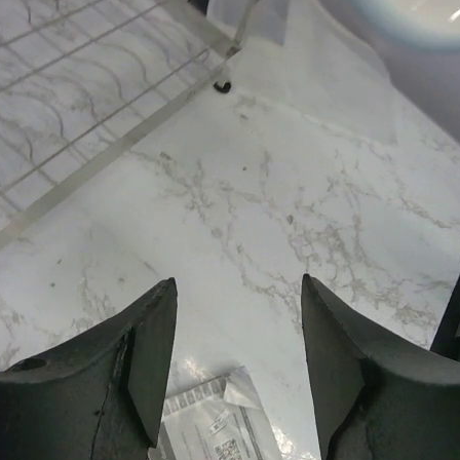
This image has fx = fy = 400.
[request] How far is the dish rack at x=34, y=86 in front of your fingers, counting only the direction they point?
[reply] 32.3 cm
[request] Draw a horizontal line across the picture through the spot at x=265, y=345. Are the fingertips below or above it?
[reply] above
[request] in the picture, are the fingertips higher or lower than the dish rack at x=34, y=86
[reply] lower
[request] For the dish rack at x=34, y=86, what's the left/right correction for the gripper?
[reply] left 22.4 cm
